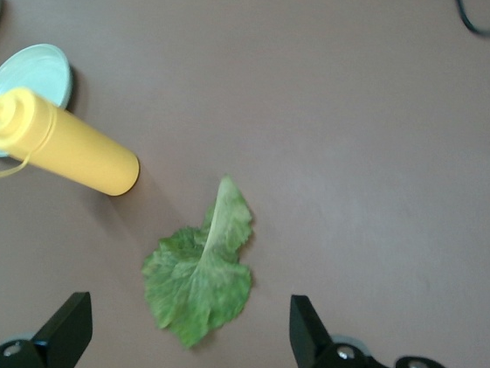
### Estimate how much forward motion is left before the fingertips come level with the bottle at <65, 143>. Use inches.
The bottle at <65, 143>: 6.9 in.

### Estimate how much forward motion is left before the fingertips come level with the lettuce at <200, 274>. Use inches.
The lettuce at <200, 274>: 7.0 in.

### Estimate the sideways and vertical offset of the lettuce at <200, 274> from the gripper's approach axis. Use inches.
The gripper should go 0.1 in left and 2.3 in down.

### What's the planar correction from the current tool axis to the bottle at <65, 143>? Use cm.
The in-plane displacement from the gripper axis to the bottle at <65, 143> amounts to 13.4 cm left and 7.5 cm up.

